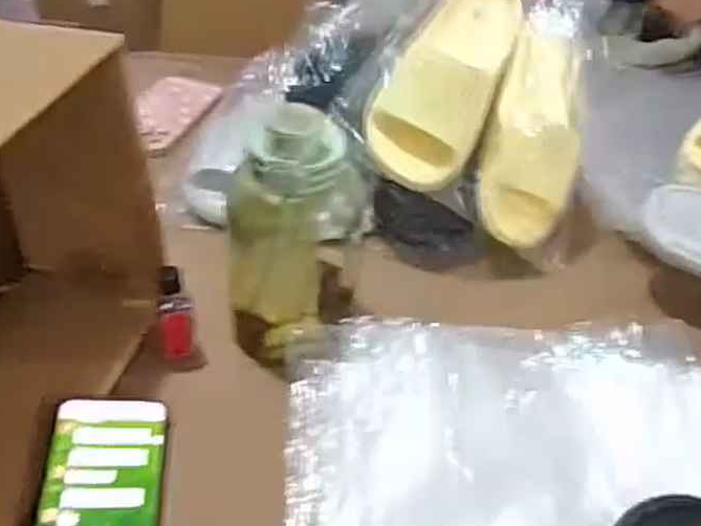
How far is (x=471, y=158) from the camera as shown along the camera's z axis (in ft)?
2.444

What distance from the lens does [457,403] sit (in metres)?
0.595

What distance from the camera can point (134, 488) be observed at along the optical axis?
0.570 metres

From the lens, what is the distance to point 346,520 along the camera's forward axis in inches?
20.87

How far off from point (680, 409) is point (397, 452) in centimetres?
24.3

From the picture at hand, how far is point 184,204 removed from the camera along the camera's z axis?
0.833 metres

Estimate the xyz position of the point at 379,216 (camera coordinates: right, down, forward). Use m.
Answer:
(0.032, -0.049, 0.802)

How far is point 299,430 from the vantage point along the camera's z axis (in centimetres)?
54.5

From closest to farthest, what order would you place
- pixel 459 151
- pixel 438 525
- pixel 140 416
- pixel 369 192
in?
pixel 438 525
pixel 140 416
pixel 459 151
pixel 369 192

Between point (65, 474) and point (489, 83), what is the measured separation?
510 mm

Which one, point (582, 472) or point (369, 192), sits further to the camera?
point (369, 192)

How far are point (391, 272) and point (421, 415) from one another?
0.258m

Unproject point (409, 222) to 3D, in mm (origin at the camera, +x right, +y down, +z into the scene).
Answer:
(64, -43, 813)

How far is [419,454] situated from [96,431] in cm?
23.4

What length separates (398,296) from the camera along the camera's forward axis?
0.823 meters

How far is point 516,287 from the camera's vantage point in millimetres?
847

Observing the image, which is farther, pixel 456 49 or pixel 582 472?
pixel 456 49

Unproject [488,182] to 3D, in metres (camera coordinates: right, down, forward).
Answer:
(0.135, -0.078, 0.733)

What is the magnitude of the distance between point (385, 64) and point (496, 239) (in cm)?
21.6

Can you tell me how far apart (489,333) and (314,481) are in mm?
191

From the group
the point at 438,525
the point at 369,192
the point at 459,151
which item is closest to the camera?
the point at 438,525

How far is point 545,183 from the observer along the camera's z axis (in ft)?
2.461

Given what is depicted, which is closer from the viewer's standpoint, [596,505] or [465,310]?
[596,505]
